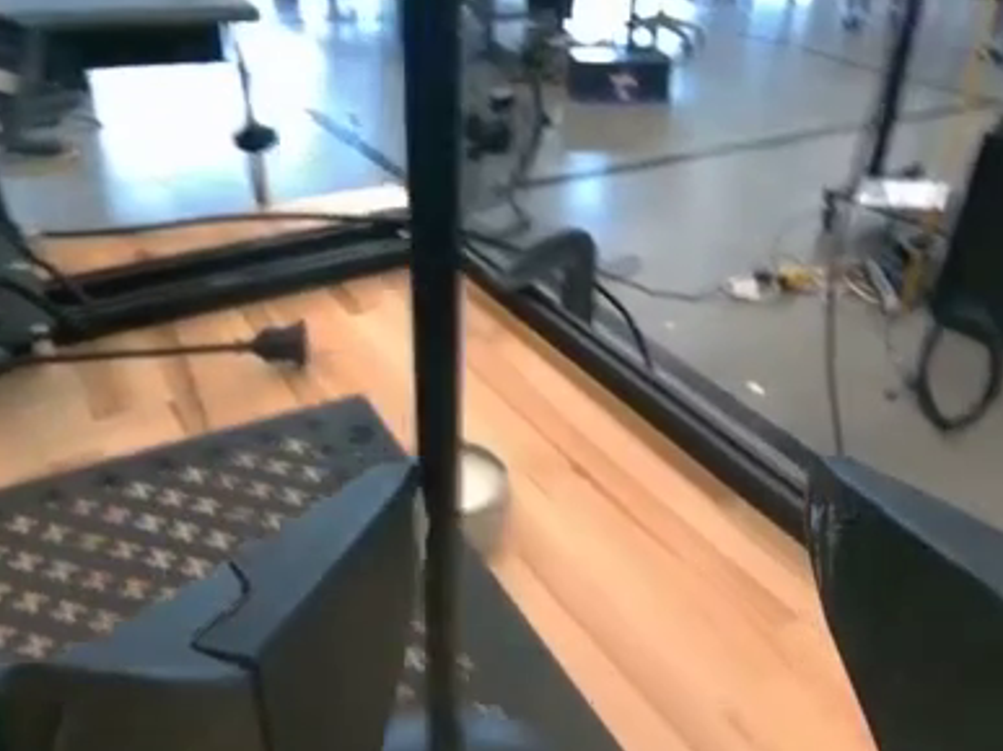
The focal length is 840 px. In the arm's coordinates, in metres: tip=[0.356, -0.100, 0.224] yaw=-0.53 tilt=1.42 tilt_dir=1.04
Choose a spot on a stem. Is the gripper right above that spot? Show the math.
Stem: at (434, 436)
Spot straight below the gripper: below the image
Error right in the image ≈ -0.024 m
Error up in the image ≈ 0.002 m
Image right, in the arm's axes = (cos(yaw), sin(yaw)) = (cos(-0.53), sin(-0.53)) = (0.863, -0.506)
Image up, in the arm's axes = (-sin(yaw), cos(yaw)) = (0.506, 0.863)
Move = error right × image right + error up × image up = -0.024 × (0.863, -0.506) + 0.002 × (0.506, 0.863) = (-0.020, 0.014) m
Goal = tip + move = (0.356, -0.100) + (-0.020, 0.014) = (0.336, -0.086) m
Distance to move = √((-0.020)² + 0.014²) = 0.024 m
Lined up (within 0.02 m)? 0.024 ≥ 0.02, so no
